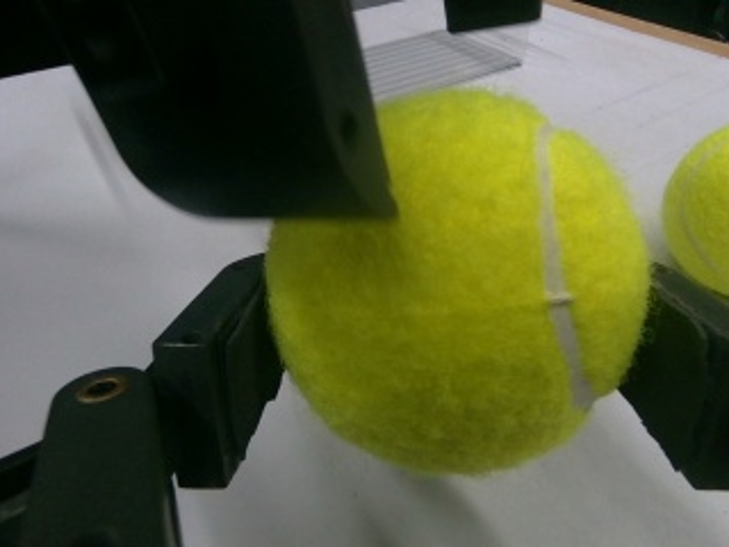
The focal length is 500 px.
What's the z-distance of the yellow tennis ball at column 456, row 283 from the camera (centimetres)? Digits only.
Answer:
5.1
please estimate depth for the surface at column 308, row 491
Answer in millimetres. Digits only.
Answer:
136
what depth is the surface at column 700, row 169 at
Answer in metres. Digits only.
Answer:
0.157
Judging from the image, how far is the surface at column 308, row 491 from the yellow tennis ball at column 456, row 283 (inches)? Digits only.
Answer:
4.2
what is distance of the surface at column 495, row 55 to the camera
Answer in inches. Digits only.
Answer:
14.3
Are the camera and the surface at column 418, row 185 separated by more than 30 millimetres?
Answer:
yes
